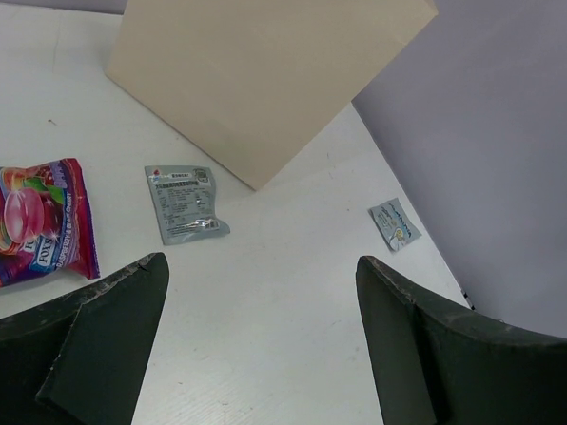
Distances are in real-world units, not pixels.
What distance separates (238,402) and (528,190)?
622 millimetres

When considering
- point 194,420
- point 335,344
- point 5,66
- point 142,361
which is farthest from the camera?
point 335,344

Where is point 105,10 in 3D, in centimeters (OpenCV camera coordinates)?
(-26.0, -29.4, 53.8)

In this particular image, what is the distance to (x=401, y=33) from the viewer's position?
35.1 centimetres

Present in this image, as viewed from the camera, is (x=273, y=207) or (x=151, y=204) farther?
(x=273, y=207)

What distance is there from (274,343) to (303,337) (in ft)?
0.159

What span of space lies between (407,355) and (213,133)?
0.441 metres

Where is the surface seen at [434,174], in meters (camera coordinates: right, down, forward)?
(0.316, -0.080, 0.791)

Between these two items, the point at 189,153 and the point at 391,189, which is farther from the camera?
the point at 391,189

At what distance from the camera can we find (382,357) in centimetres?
11.4

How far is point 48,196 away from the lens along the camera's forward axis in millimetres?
349

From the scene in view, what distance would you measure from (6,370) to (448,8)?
82.7 cm

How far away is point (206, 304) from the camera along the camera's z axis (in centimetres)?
43.7

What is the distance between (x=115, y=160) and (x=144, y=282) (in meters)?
0.370

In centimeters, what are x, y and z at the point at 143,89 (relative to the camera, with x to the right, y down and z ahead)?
(-18.2, -15.9, 48.0)

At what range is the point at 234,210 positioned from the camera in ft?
1.699

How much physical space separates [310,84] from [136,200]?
0.242m

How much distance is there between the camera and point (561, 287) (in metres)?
0.694

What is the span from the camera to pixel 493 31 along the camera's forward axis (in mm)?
659

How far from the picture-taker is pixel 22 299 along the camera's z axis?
1.105 feet

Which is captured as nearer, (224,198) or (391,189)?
(224,198)

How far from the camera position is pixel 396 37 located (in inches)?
13.95

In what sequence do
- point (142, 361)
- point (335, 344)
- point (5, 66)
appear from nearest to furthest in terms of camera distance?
point (142, 361)
point (5, 66)
point (335, 344)
